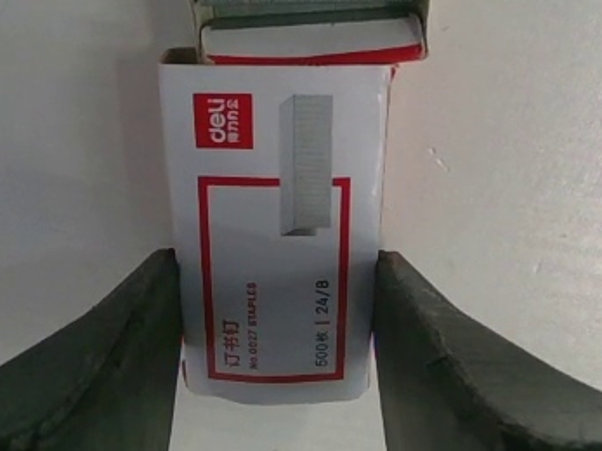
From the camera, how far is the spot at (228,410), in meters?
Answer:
Estimated at 0.169 m.
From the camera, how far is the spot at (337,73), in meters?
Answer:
Estimated at 0.121 m.
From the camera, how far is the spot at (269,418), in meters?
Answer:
Estimated at 0.171 m.
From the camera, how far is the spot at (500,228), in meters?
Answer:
Estimated at 0.149 m.
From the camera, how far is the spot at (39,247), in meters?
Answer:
Estimated at 0.153 m.
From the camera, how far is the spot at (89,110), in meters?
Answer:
Estimated at 0.141 m.
